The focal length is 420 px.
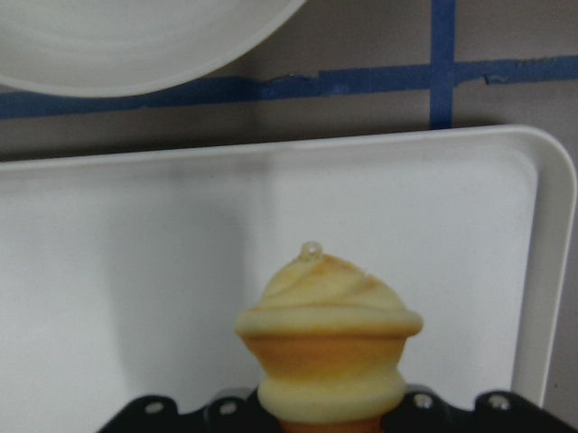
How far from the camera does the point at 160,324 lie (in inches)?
7.74

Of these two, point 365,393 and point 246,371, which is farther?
point 246,371

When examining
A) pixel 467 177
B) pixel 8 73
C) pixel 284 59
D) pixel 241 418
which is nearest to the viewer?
pixel 241 418

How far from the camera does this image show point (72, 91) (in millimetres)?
139

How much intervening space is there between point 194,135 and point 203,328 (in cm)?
9.1

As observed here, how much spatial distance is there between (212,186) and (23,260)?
3.49 inches

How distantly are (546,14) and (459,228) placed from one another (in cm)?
9.4

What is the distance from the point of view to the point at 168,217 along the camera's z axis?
181 mm

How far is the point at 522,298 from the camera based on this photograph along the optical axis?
0.208 meters

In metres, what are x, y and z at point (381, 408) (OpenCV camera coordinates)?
(0.022, 0.048, 0.104)

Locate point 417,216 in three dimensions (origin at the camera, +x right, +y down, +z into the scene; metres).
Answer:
(0.057, 0.000, 0.190)

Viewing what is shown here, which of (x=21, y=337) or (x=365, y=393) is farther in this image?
(x=21, y=337)

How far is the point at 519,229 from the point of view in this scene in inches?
7.71

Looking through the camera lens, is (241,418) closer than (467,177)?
Yes

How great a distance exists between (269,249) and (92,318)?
0.288 ft

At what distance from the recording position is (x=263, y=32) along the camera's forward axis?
0.136 metres

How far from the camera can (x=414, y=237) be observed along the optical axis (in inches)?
7.61

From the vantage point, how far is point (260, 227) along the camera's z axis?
18.6 centimetres

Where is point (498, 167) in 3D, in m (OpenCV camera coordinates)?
(0.092, -0.022, 0.185)

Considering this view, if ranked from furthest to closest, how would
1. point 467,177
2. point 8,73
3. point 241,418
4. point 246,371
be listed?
point 246,371
point 467,177
point 8,73
point 241,418

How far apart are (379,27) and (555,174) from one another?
0.100m

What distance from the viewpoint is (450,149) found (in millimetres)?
181

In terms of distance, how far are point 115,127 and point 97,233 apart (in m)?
0.046
